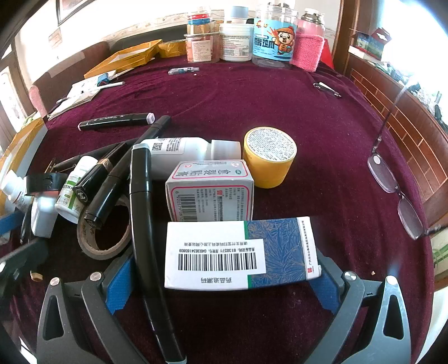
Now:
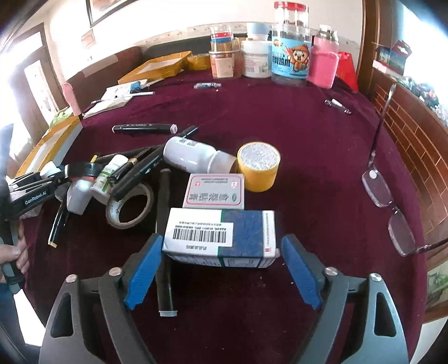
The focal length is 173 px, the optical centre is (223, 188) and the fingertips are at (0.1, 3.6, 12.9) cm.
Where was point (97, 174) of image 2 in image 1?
[60, 186]
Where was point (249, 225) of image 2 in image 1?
[284, 239]
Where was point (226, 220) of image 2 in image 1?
[252, 236]
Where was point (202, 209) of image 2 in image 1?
[214, 222]
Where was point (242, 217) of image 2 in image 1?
[273, 230]
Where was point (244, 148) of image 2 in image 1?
[250, 135]
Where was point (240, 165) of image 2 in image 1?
[251, 157]
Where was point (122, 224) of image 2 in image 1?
[100, 252]
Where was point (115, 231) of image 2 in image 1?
[94, 260]
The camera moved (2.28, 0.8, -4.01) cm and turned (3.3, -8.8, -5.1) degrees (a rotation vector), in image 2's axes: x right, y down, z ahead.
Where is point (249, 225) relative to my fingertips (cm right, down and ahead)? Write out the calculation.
Same point in image 1: (284, 239)
Lens distortion: small
Corrected for the turn = (284, 239) rotated by (-3.3, 8.8, 5.1) degrees = (312, 261)
Parallax in x = 312 − 249 = 63 px
Pixels from centre = 312 − 223 = 89 px
Depth = (focal length × move right − pixels from centre × move ahead) ÷ parallax = (173 × 2.28 − 89 × (-4.01)) ÷ 63 = (394.44 − (-356.89)) ÷ 63 = 751.33 ÷ 63 = 11.9 cm
Right of the camera = (x − centre x) × depth ÷ focal length = (249 − 223) × 11.9 ÷ 173 = 1.8 cm
Down from the camera = (y − centre y) × depth ÷ focal length = (225 − 188) × 11.9 ÷ 173 = 2.5 cm
Offset = (right, down, depth) − fingertips = (1.8, 2.5, 11.9) − (0.1, 3.6, 12.9) = (1.7, -1.1, -1.0) cm
Between the fingers? maybe
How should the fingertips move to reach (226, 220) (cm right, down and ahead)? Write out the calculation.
Same point in image 1: (252, 236)
Lens distortion: small
Corrected for the turn = (252, 236) rotated by (-3.3, 8.8, 5.1) degrees = (276, 253)
Parallax in x = 276 − 226 = 50 px
Pixels from centre = 276 − 223 = 53 px
Depth = (focal length × move right − pixels from centre × move ahead) ÷ parallax = (173 × 2.28 − 53 × (-4.01)) ÷ 50 = (394.44 − (-212.53)) ÷ 50 = 606.97 ÷ 50 = 12.1 cm
Right of the camera = (x − centre x) × depth ÷ focal length = (226 − 223) × 12.1 ÷ 173 = 0.2 cm
Down from the camera = (y − centre y) × depth ÷ focal length = (220 − 188) × 12.1 ÷ 173 = 2.2 cm
Offset = (right, down, depth) − fingertips = (0.2, 2.2, 12.1) − (0.1, 3.6, 12.9) = (0.1, -1.4, -0.8) cm
Between the fingers? maybe
